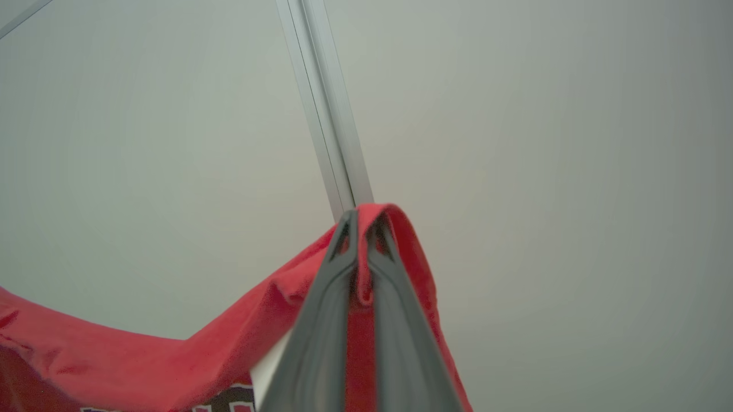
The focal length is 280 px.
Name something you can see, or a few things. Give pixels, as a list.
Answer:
- garment (142, 367)

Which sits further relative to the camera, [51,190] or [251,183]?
[51,190]

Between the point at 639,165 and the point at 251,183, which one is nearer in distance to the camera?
the point at 639,165

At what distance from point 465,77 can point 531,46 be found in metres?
0.09

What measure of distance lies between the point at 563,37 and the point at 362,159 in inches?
12.55

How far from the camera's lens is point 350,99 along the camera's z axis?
43.4 centimetres

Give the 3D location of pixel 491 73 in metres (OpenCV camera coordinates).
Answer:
(0.175, -0.178, 0.387)

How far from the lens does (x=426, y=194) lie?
16.49 inches

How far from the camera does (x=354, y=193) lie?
44.3cm

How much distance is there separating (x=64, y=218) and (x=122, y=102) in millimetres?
305

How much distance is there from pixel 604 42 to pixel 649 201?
22.0 centimetres

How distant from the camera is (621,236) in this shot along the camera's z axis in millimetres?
373

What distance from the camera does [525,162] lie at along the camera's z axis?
0.39 metres

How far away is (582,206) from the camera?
1.242 feet

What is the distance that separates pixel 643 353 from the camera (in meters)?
0.38

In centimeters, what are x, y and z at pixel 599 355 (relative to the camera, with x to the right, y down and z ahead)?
(34.5, 22.6, 39.6)

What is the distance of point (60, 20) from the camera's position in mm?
541
